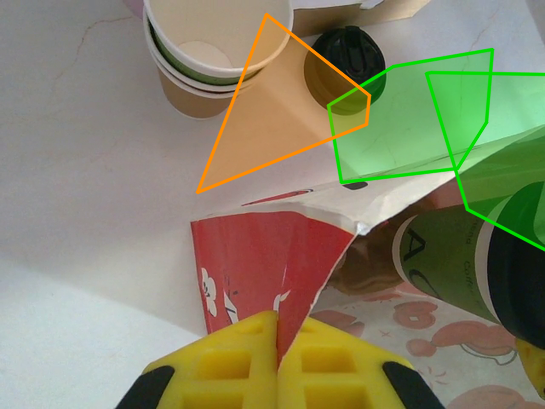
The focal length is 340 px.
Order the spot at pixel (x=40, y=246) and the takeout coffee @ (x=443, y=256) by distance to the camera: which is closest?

the takeout coffee @ (x=443, y=256)

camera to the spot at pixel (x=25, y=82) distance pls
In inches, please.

10.7 inches

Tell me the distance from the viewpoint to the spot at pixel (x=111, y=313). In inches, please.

11.0 inches

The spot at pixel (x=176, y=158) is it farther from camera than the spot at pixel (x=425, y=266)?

yep

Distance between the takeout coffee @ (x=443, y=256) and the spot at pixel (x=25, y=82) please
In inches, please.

13.4 inches

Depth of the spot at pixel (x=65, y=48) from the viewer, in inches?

11.2 inches

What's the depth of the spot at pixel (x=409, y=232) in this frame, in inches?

9.6 inches

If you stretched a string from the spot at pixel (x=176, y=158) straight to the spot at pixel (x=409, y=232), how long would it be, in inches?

8.2 inches

